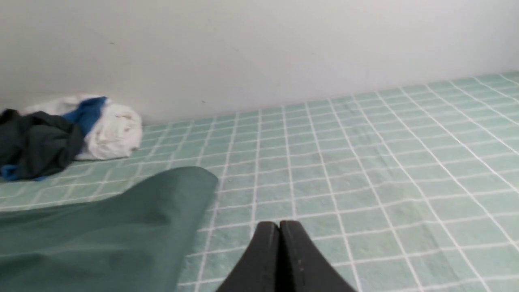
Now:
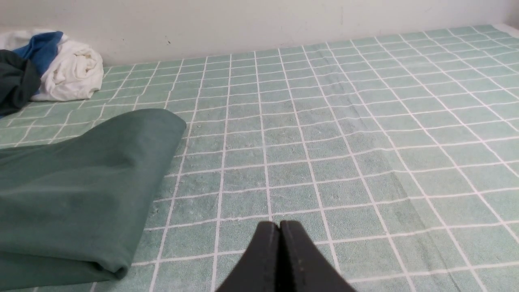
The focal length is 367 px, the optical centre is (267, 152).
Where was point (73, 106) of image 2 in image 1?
[113, 165]
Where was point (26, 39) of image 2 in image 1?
[75, 105]
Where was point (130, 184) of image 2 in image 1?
[165, 240]
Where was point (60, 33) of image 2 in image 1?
[104, 98]
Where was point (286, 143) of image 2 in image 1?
[315, 196]
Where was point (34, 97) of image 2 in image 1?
[77, 157]
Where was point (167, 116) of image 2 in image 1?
[200, 173]
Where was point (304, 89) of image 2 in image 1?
[331, 141]
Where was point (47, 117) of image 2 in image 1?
[88, 175]
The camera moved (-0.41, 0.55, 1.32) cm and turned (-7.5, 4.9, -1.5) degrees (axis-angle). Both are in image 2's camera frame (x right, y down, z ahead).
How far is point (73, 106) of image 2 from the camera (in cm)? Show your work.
Same point in image 1: (113, 165)
Lens distortion: small
Corrected for the turn = (113, 165) rotated by (7.5, -4.9, 1.5) degrees = (74, 112)
Disparity in y = 112 − 106 = 6 px, too small to triangulate
Estimated depth ≈ 59.2 cm
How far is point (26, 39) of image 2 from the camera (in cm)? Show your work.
Same point in image 1: (75, 105)
Lens distortion: small
Corrected for the turn = (75, 105) rotated by (7.5, -4.9, 1.5) degrees = (29, 45)
Disparity in y = 45 − 39 = 6 px, too small to triangulate
Estimated depth ≈ 69.0 cm
